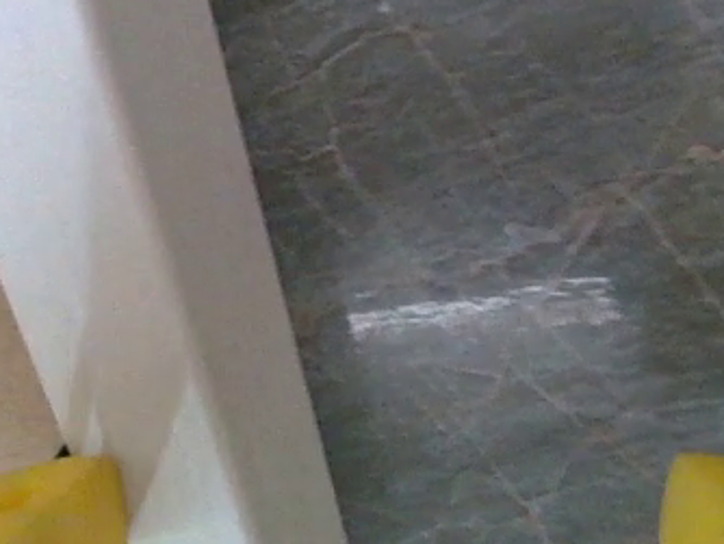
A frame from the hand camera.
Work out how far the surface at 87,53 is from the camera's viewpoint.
about 6.9 cm
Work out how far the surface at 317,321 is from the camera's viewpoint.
about 11.1 cm
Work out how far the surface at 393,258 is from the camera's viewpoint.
about 10.4 cm
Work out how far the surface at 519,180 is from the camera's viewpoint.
about 9.6 cm
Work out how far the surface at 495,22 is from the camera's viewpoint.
about 8.7 cm
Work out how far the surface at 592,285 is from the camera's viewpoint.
about 10.1 cm
